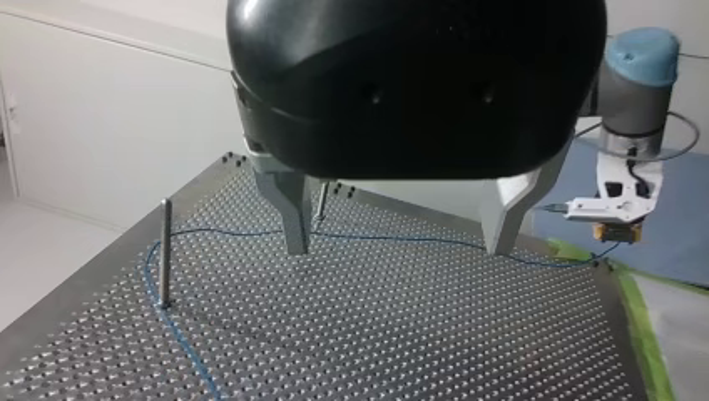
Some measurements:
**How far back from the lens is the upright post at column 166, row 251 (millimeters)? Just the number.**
621

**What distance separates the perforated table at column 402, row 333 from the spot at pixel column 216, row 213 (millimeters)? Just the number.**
386

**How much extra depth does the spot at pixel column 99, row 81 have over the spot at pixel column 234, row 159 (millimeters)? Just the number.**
534

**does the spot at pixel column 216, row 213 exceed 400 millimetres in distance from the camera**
yes

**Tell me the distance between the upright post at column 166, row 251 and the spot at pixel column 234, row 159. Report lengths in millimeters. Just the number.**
473

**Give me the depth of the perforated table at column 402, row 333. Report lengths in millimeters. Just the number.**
708

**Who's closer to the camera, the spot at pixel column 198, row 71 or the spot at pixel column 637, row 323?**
spot at pixel column 637, row 323

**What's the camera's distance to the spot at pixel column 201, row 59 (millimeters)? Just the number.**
1512

